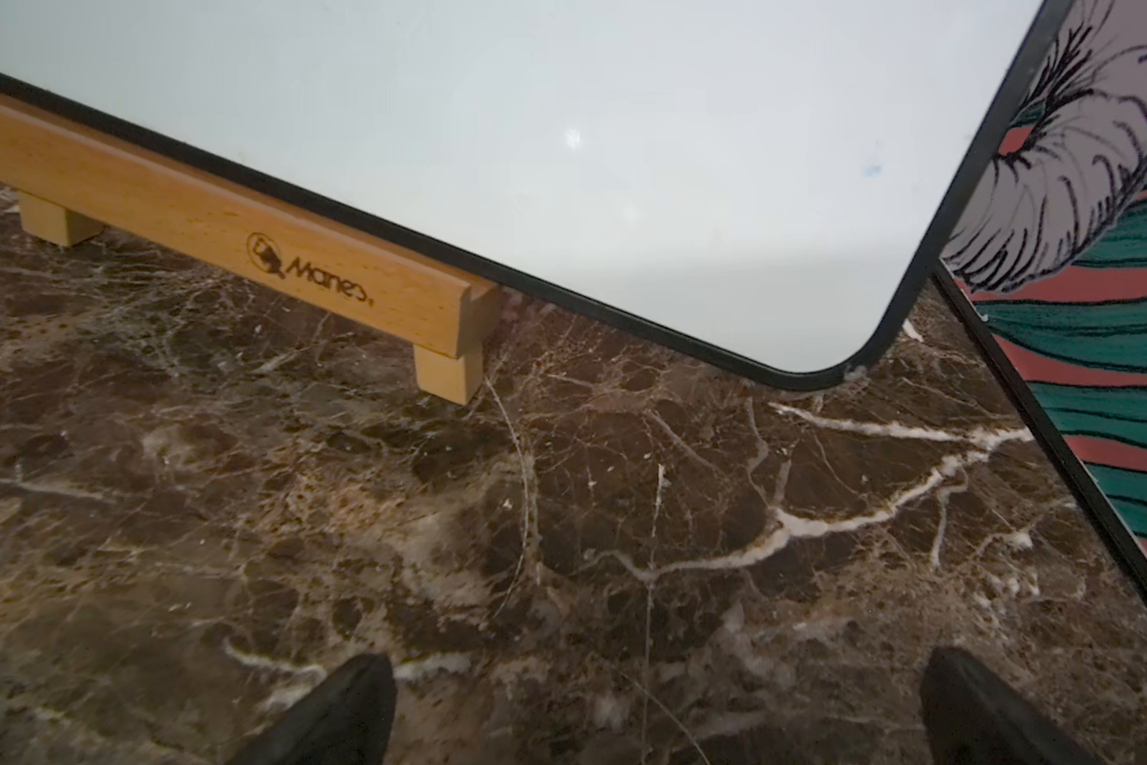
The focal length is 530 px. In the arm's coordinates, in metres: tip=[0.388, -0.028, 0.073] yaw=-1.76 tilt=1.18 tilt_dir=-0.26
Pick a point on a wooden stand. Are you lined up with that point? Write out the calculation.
Wooden stand: pixel (88, 181)
Where the gripper would land, going straight down: (612, 740)
Gap right in the picture: about -0.163 m
Gap up in the picture: about 0.113 m
Picture right, in the arm's axes = (cos(yaw), sin(yaw)) = (cos(-1.76), sin(-1.76)) = (-0.188, -0.982)
Picture up, in the arm's axes = (-sin(yaw), cos(yaw)) = (0.982, -0.188)
Move = gap right * picture right + gap up * picture up = -0.163 * (-0.188, -0.982) + 0.113 * (0.982, -0.188) = (0.142, 0.139) m
Target = tip + move = (0.388, -0.028) + (0.142, 0.139) = (0.530, 0.111) m
Distance to move = sqrt(0.142^2 + 0.139^2) = 0.199 m
Lined up (within 0.02 m)? 0.199 >= 0.02, so no
